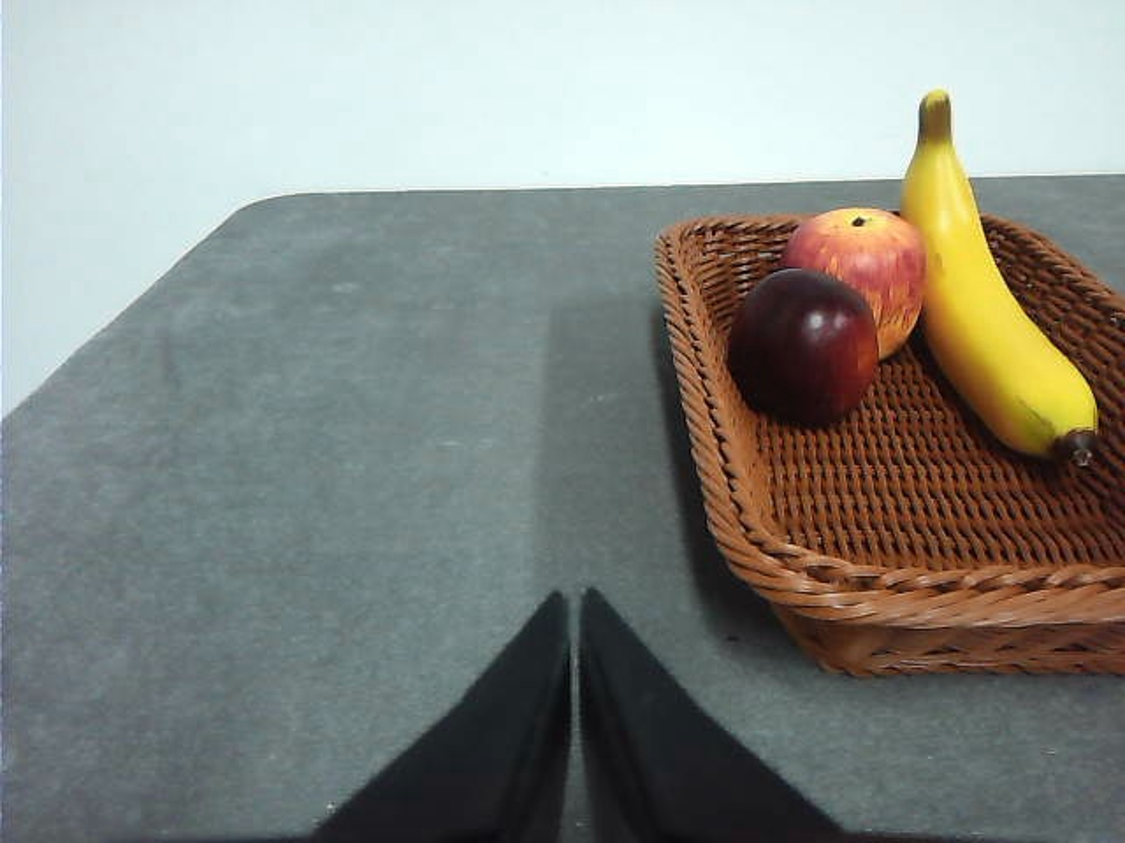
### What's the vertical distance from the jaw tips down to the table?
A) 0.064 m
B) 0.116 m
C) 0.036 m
B) 0.116 m

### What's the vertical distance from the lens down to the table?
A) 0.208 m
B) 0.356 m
A) 0.208 m

